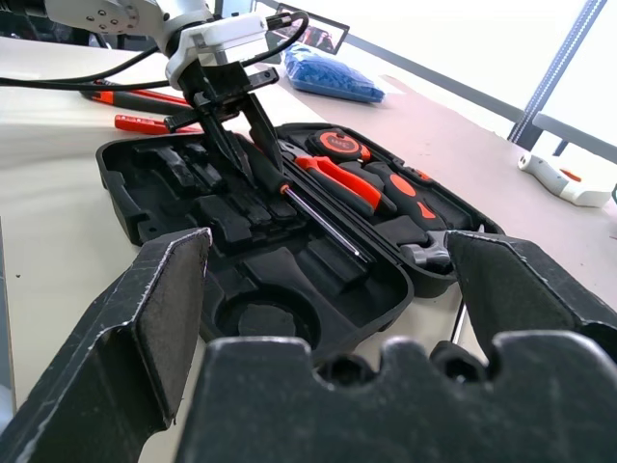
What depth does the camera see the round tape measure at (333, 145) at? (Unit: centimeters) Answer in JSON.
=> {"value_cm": 41.9}
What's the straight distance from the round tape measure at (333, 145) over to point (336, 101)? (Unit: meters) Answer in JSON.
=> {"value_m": 0.284}
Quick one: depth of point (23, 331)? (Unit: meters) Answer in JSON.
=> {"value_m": 0.195}
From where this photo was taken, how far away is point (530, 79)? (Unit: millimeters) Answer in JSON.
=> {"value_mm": 808}
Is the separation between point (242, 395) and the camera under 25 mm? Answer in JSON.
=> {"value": false}
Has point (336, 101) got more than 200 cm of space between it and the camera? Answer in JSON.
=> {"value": false}
